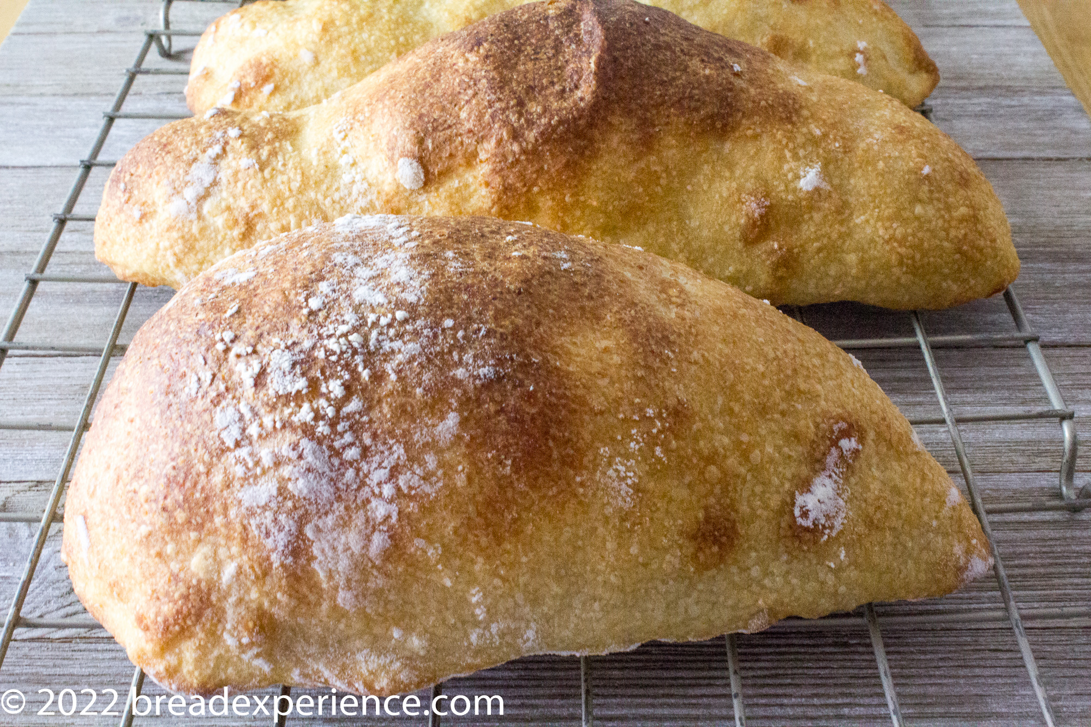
(1) What's the depth of the bread loaf @ [482, 466] in this frame? [cm] Round it.
Solution: 35 cm
(2) How much does the bread loaf @ [482, 466] measure along its longest side? [cm] Round it.
Solution: 22 cm
